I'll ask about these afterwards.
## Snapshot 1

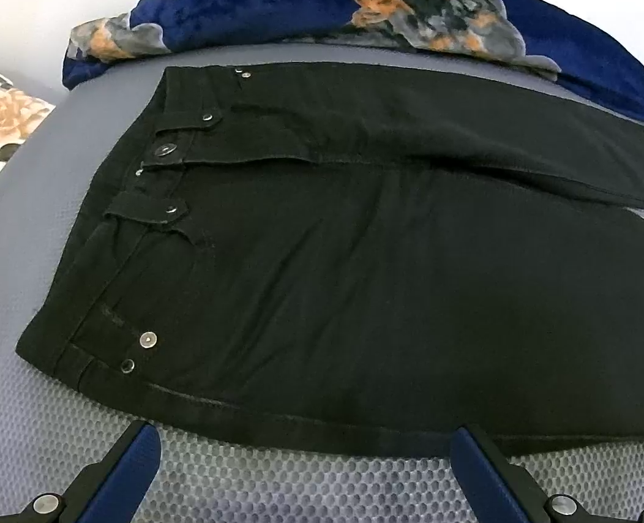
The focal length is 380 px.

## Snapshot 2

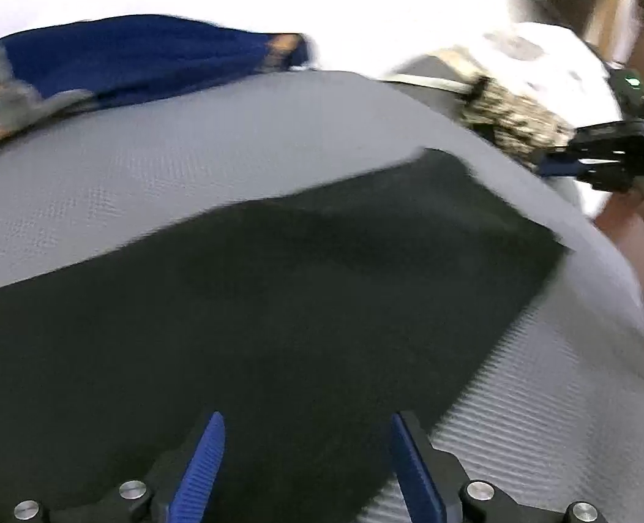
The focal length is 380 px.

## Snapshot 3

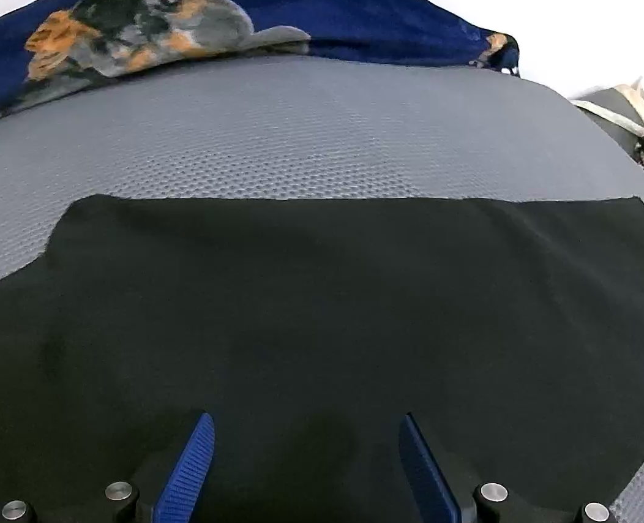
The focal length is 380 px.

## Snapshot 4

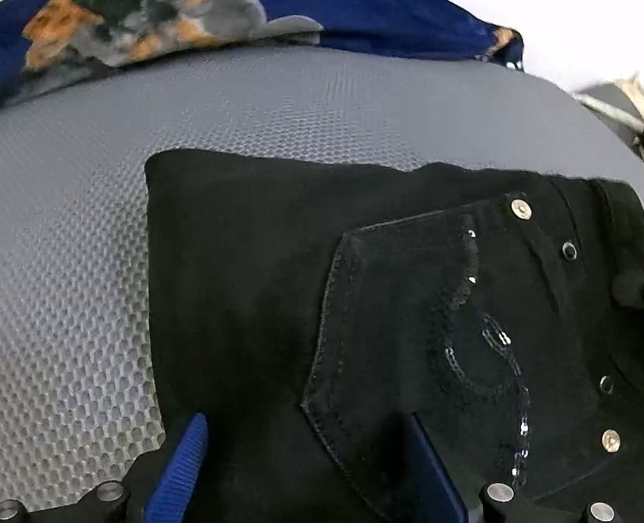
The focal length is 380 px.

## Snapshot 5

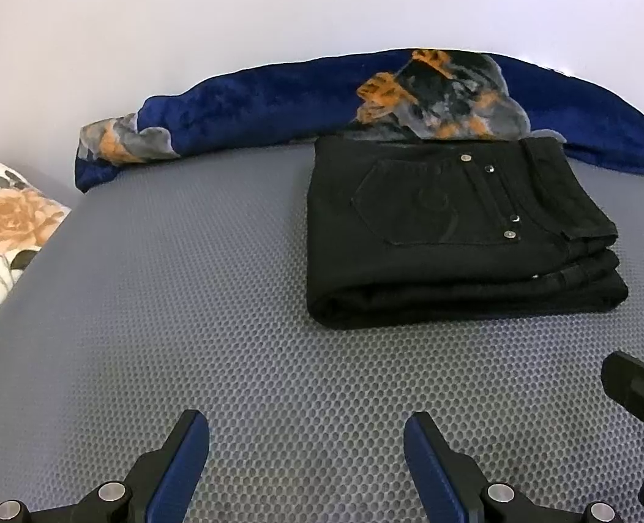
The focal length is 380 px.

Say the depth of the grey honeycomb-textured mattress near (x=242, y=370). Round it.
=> 24 cm.
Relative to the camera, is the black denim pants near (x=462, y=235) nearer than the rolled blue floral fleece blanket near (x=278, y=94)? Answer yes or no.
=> Yes.
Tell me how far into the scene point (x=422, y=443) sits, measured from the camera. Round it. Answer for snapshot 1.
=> 16 cm.
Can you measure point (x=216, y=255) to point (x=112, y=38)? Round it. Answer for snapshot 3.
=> 28 cm.
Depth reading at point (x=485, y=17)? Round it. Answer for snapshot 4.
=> 46 cm.
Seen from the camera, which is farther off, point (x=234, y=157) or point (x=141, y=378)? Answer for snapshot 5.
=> Point (x=234, y=157).
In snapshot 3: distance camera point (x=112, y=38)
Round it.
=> 27 cm.
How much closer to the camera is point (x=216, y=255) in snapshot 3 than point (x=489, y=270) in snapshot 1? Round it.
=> 4 cm.
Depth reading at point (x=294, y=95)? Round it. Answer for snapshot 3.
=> 31 cm.
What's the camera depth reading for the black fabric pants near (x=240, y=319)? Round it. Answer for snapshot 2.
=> 20 cm.
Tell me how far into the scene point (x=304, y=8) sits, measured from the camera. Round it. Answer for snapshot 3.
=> 33 cm.
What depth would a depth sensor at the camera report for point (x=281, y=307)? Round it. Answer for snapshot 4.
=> 13 cm.
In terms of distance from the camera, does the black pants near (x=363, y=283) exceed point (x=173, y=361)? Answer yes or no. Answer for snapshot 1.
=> Yes.
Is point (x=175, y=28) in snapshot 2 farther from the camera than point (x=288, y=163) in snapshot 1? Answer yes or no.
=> Yes.
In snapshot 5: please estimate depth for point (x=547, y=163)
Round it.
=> 31 cm.
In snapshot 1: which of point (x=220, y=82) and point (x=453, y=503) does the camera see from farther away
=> Point (x=220, y=82).
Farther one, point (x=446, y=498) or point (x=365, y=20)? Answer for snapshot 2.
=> Point (x=365, y=20).
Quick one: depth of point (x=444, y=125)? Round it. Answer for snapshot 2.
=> 54 cm.
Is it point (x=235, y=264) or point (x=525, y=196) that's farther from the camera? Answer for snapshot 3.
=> Point (x=525, y=196).
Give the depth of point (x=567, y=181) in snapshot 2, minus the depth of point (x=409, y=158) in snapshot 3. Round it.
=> 39 cm.
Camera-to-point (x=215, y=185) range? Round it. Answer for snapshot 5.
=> 43 cm.
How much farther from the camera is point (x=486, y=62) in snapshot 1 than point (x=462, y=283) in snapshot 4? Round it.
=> 29 cm.
